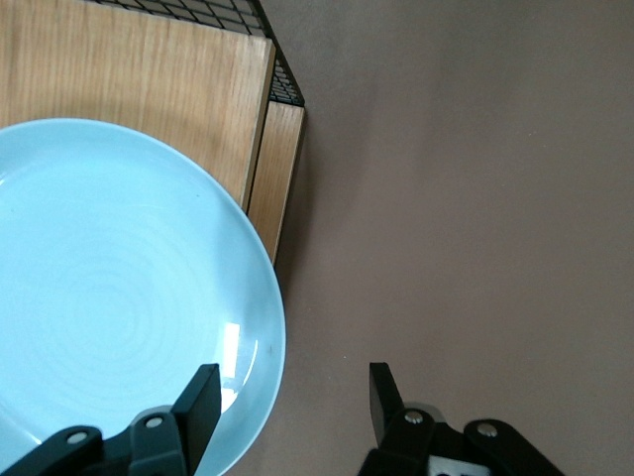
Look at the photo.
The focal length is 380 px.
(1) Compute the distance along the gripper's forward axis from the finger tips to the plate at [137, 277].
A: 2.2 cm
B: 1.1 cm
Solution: A
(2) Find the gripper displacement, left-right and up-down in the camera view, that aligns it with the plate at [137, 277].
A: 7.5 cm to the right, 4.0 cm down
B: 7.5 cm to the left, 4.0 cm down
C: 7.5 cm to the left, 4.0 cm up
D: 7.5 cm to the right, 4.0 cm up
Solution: C
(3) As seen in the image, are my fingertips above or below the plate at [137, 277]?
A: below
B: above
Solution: A
